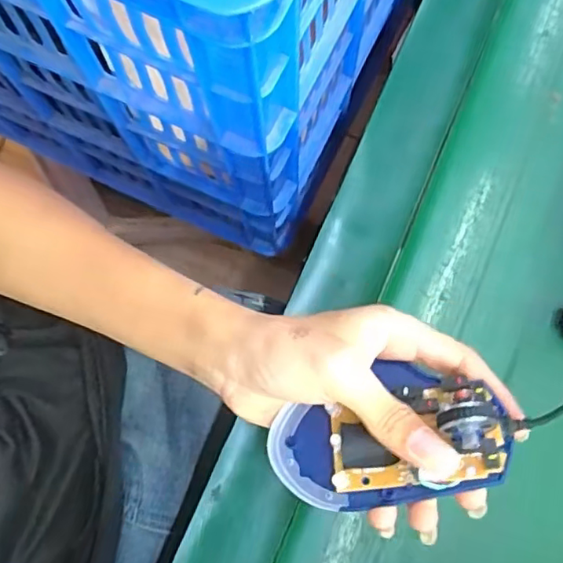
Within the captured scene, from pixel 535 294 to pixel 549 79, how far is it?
0.482 ft

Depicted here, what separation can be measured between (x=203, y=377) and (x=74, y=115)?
0.320m

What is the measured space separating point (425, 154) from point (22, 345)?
28.6 centimetres

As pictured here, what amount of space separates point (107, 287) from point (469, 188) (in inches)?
9.08

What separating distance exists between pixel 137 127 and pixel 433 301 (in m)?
0.270

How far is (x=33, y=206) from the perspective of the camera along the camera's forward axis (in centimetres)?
34.1

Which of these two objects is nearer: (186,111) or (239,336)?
(239,336)

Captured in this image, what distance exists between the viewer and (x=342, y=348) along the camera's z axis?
10.67 inches

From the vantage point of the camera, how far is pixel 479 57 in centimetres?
39.2

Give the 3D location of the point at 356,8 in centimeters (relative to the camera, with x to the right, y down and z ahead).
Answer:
(5.9, -21.1, 45.5)

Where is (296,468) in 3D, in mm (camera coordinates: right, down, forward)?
(8, 93, 286)

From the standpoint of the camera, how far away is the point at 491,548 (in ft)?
1.126

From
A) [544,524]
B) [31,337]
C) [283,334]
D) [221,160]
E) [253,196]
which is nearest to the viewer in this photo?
[283,334]

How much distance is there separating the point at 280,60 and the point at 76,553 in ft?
1.081

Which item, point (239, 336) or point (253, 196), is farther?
point (253, 196)

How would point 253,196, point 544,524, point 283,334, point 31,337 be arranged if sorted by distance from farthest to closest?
1. point 253,196
2. point 31,337
3. point 544,524
4. point 283,334

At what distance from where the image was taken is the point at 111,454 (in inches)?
15.23

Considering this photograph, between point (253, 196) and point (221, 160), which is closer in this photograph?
point (221, 160)

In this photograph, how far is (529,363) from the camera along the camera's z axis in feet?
1.132

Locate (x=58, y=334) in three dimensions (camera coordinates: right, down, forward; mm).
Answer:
(-146, 35, 390)

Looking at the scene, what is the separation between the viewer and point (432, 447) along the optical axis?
0.255 metres

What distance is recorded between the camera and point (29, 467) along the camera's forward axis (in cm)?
34.6

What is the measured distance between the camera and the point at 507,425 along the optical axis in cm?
26.9
